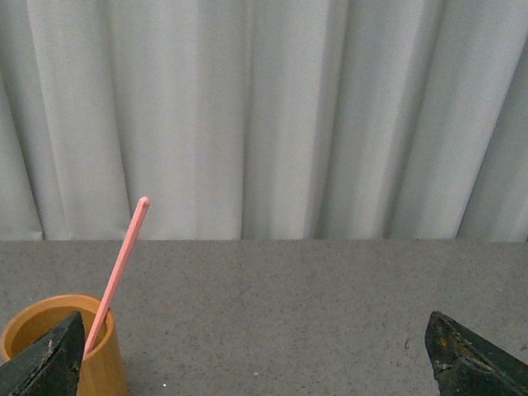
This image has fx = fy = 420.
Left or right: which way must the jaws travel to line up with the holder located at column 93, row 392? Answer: left
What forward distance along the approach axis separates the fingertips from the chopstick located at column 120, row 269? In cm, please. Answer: 17.8 centimeters
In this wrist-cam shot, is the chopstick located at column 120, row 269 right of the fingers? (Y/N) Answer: N
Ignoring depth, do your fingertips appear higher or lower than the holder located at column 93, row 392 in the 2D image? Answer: higher
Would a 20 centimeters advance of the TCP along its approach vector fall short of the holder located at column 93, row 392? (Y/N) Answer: N
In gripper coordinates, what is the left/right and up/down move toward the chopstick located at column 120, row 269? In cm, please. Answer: left by 7.7 centimeters, then down by 11.2 centimeters
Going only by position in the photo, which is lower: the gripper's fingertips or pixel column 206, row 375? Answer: pixel column 206, row 375
